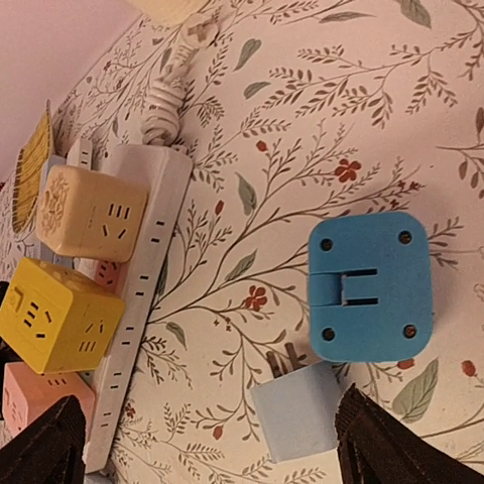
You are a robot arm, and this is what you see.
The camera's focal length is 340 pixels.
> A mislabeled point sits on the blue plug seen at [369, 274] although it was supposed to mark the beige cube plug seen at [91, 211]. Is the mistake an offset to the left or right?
Right
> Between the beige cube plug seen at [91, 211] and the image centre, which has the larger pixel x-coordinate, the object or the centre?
The centre
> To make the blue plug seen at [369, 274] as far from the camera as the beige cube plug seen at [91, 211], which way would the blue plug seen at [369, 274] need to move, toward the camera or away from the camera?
Away from the camera
